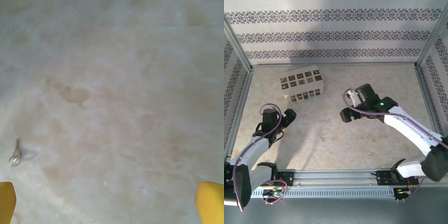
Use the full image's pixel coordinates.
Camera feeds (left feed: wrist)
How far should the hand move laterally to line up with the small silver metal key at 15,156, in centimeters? left: 13.2 centimeters
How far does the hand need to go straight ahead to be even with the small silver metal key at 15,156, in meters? 0.167 meters
